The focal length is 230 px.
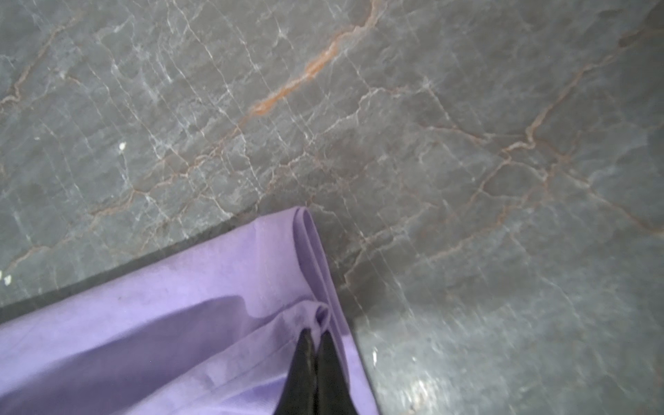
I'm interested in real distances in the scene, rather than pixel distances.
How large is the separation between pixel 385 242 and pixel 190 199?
0.351 ft

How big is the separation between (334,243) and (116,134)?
5.49 inches

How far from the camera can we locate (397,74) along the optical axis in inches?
4.60

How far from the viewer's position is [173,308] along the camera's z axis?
128mm

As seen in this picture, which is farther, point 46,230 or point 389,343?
point 46,230

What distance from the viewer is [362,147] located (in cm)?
11.8

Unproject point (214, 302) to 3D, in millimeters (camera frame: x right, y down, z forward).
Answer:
(-55, 48, 125)

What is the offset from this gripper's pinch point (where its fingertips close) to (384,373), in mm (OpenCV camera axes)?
(34, 26, 20)

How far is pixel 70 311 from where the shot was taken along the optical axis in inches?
5.17

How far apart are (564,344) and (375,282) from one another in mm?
87

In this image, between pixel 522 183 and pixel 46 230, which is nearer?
pixel 522 183

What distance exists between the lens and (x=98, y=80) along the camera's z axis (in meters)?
0.138

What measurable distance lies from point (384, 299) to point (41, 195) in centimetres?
20.9

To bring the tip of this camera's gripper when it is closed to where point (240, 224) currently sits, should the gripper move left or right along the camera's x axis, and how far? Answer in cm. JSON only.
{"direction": "left", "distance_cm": 4.0}

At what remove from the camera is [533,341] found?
0.107 m

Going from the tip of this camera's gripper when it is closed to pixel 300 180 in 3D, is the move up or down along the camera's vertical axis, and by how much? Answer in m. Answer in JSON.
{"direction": "up", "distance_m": 0.064}

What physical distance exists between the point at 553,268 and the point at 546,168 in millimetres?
43

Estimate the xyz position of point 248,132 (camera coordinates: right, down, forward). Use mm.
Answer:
(-37, -38, 126)

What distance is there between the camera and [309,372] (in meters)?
0.070

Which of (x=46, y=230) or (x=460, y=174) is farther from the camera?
(x=46, y=230)

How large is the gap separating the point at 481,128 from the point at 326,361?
11.8 centimetres

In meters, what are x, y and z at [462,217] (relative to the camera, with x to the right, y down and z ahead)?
(0.070, 0.004, 0.112)

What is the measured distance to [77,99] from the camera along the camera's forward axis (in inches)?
5.49

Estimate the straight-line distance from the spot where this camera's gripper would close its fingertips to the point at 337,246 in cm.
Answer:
4.2

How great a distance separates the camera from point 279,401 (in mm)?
62
